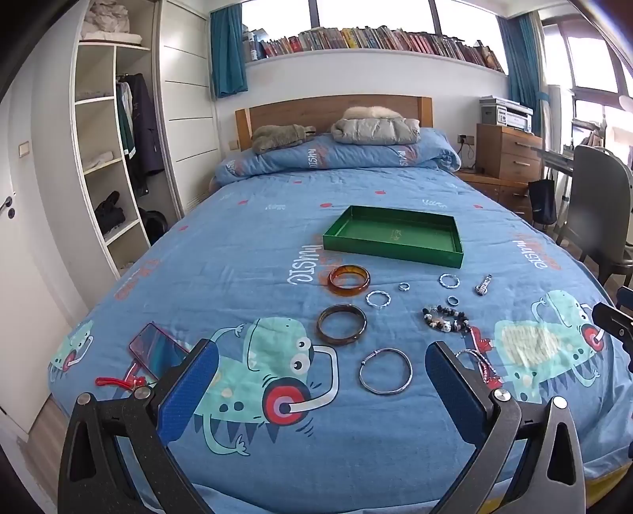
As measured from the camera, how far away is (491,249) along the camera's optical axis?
1.613ft

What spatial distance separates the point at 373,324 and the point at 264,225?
0.48 m

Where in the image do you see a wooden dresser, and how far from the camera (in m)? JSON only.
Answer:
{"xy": [506, 154], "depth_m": 1.290}

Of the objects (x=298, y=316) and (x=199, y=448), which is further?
(x=298, y=316)

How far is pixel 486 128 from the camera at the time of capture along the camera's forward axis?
1.39 metres

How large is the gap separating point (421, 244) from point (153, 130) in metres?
1.56

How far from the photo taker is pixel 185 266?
0.56m

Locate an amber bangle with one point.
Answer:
[349, 280]

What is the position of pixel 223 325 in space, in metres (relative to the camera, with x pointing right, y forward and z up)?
(-0.165, 0.378, -0.094)

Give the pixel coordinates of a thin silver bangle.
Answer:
(385, 371)

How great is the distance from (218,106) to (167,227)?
112.9 centimetres

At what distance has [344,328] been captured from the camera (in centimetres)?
35.2

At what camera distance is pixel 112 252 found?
1.20 metres

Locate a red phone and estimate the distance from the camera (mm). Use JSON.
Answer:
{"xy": [158, 344], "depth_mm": 347}

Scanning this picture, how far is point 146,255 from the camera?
0.68 meters

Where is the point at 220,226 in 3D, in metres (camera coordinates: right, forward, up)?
(-0.341, 0.759, 0.144)

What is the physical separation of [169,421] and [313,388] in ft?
0.81

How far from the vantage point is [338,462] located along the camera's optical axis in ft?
0.65

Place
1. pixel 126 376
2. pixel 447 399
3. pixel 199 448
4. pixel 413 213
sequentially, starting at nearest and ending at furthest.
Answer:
pixel 447 399, pixel 199 448, pixel 126 376, pixel 413 213

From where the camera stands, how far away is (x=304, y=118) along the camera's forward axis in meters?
1.62

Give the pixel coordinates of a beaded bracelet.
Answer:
(446, 318)

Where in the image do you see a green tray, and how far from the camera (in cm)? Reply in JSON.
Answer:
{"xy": [447, 257], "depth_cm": 43.6}

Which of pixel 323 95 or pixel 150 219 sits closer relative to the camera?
pixel 150 219
